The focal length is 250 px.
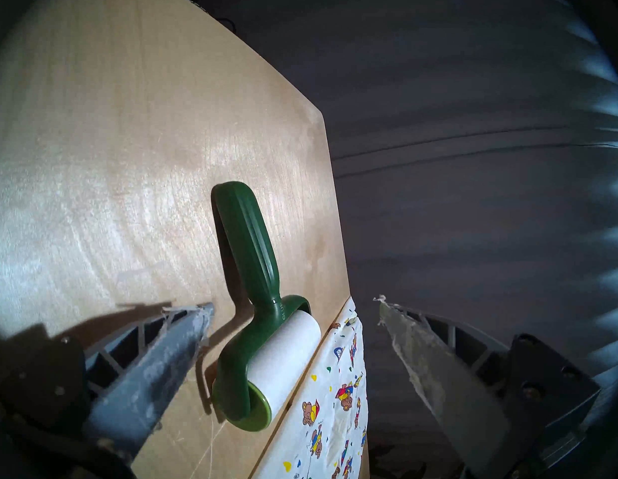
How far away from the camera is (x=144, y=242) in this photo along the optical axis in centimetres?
11.7

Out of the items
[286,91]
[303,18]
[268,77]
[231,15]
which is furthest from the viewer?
[231,15]

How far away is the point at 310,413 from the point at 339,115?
1120 millimetres

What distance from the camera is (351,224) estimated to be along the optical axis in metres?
1.168

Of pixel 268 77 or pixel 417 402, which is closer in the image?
pixel 268 77

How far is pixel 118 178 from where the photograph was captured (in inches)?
4.17

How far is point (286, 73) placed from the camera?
109.0 cm

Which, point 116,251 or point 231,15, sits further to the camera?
point 231,15

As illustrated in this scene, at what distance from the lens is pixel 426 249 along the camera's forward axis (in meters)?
1.088

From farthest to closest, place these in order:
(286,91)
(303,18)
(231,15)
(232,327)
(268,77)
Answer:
(231,15) > (303,18) > (286,91) > (268,77) > (232,327)

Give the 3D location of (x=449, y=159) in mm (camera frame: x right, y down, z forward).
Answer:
(592, -336, 979)

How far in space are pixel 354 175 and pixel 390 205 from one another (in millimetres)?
213

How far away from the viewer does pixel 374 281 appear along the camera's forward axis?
1.198 m

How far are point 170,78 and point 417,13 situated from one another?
1274 millimetres

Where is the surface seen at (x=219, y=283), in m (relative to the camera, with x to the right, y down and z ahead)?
(-0.063, 0.031, 0.169)

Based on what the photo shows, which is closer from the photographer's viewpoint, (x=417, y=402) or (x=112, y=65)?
(x=112, y=65)

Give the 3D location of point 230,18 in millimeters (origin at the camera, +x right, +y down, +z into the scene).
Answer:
(-413, -1180, 1095)

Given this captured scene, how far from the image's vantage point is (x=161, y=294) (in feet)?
0.407

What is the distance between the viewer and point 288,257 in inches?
10.97

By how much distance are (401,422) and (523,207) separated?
130.0cm

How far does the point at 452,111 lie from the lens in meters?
0.932

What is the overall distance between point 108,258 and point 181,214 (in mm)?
51

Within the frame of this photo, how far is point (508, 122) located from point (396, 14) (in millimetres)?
665
